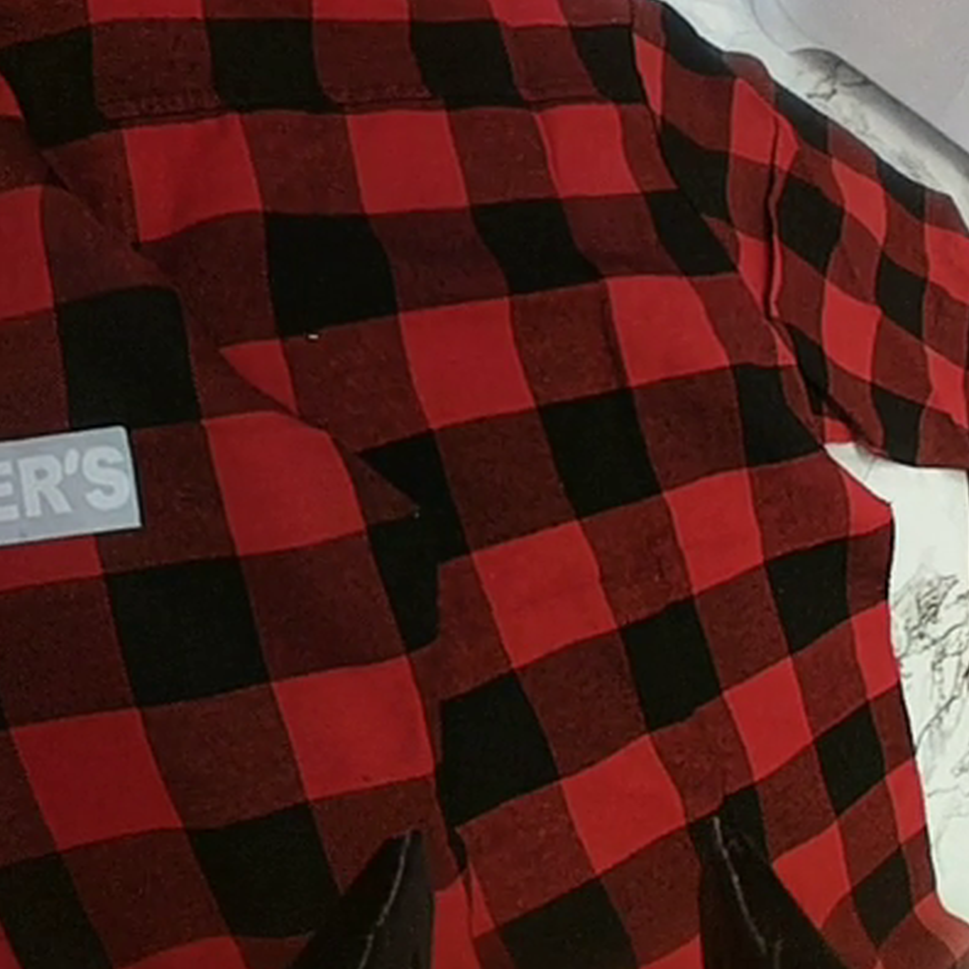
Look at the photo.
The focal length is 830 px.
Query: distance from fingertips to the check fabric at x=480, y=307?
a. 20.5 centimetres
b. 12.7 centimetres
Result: a
